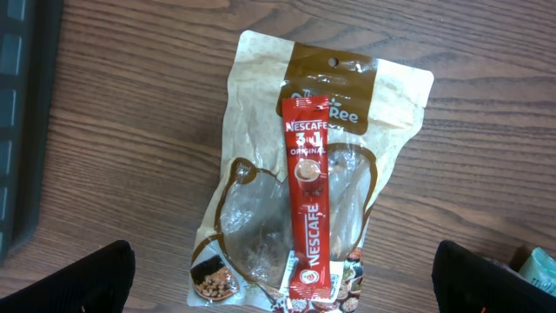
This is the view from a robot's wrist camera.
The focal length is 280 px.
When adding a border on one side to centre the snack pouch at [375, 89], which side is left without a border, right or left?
left

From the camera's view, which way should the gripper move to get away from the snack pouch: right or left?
left

